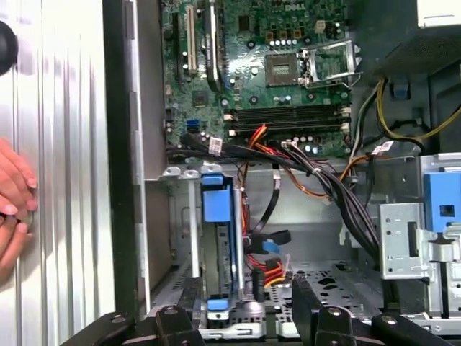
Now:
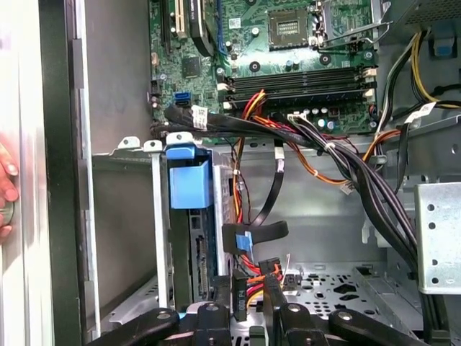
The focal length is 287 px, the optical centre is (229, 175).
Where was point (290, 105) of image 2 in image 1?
[283, 133]
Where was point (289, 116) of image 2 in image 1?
[283, 143]
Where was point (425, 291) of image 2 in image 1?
[384, 277]
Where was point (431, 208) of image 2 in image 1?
[388, 221]
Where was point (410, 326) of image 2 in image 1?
[375, 305]
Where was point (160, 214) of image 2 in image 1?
[195, 225]
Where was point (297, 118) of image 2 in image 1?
[289, 145]
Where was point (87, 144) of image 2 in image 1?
[141, 173]
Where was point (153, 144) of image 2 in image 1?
[190, 173]
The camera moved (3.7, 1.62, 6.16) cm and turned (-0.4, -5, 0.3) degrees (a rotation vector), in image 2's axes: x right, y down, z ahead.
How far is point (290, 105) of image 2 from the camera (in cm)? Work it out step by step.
Match in image 1: (283, 133)
Lens distortion: small
With the camera's turn undone = (283, 133) rotated by (0.4, 5, -0.3) degrees = (309, 130)
Disparity in y = 130 - 105 = 25 px
Pixels from centre = 130 - 175 = -45 px
Depth = (focal length * move down - pixels from centre * move ahead) / disparity = (287 * 1.62 - (-45) * 6.16) / 25 = (464.94 - (-277.2)) / 25 = 742.14 / 25 = 29.7 cm
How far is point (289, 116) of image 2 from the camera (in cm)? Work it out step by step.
Match in image 1: (283, 143)
Lens distortion: small
With the camera's turn undone = (283, 143) rotated by (0.4, 5, -0.3) degrees = (309, 140)
Disparity in y = 140 - 116 = 24 px
Pixels from centre = 140 - 175 = -35 px
Depth = (focal length * move down - pixels from centre * move ahead) / disparity = (287 * 1.62 - (-35) * 6.16) / 24 = (464.94 - (-215.6)) / 24 = 680.54 / 24 = 28.4 cm
